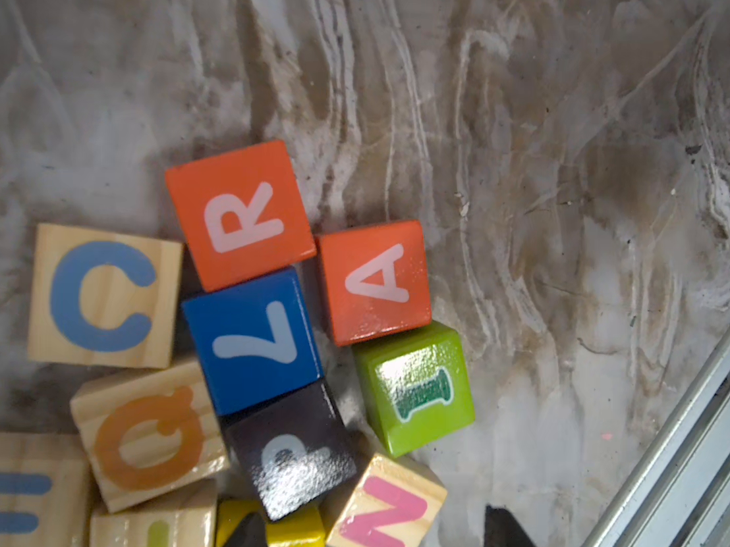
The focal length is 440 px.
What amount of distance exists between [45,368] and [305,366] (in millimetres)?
66

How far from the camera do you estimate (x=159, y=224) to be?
4.76 inches

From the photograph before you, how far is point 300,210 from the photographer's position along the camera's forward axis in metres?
0.116

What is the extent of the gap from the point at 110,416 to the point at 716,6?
0.791ft

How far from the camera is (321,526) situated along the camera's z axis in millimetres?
129

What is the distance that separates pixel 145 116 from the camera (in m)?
0.117

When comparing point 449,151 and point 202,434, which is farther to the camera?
point 449,151

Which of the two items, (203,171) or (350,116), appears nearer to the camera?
(203,171)

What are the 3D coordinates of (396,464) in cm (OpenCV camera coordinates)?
(1.0, 5.5, 13.5)

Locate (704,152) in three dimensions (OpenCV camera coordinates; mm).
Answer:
(136, -45, 173)

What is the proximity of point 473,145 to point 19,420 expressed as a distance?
0.481 ft

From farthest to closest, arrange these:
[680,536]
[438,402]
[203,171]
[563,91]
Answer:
[680,536] > [563,91] > [438,402] > [203,171]

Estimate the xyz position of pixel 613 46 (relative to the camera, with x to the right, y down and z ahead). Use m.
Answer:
(0.088, -0.075, 0.156)

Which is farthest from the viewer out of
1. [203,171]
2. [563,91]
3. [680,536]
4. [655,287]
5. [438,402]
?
[680,536]

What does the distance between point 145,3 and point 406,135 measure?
0.075m

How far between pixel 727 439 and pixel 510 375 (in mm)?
126

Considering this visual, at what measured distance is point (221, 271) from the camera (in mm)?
113

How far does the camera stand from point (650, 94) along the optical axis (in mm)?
162

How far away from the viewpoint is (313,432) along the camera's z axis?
0.125 m

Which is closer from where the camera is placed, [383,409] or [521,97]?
[383,409]

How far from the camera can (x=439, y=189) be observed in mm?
143

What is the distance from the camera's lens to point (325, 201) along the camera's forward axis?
0.133 meters

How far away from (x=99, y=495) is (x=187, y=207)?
73 mm
